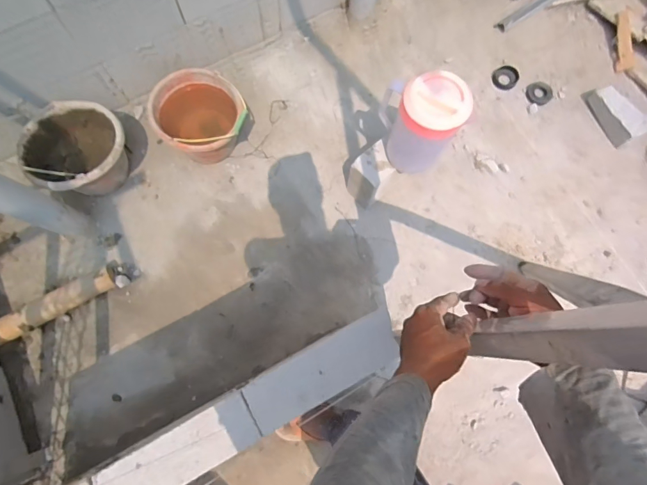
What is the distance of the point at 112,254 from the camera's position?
1.252m

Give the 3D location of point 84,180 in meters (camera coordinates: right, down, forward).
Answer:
(-0.716, -0.185, 1.128)

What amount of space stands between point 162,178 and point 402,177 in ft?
2.745

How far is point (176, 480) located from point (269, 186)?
95.6 centimetres

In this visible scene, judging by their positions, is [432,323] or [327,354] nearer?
[432,323]

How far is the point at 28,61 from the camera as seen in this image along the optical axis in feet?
3.586

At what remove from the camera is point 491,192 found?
1.356 m

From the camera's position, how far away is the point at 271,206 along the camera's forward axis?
4.307 feet

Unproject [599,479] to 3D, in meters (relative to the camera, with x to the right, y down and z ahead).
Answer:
(0.236, 0.203, 0.342)

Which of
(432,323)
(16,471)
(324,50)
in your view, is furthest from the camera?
(324,50)

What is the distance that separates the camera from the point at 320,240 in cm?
128.9

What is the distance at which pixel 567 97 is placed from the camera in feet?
4.890

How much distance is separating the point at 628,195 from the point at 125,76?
1752 mm

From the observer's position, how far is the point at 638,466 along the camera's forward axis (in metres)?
0.330

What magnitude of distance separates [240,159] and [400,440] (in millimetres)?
1178

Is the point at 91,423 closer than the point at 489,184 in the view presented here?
Yes

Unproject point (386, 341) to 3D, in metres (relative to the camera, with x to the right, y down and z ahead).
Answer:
(0.093, 0.149, 0.584)

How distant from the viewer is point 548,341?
0.342m

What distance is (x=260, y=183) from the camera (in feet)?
4.366

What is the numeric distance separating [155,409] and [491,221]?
1219 millimetres

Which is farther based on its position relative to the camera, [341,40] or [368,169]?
[341,40]

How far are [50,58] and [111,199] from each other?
44.8cm

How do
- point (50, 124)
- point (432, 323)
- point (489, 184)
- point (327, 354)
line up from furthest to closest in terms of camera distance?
point (489, 184), point (50, 124), point (327, 354), point (432, 323)
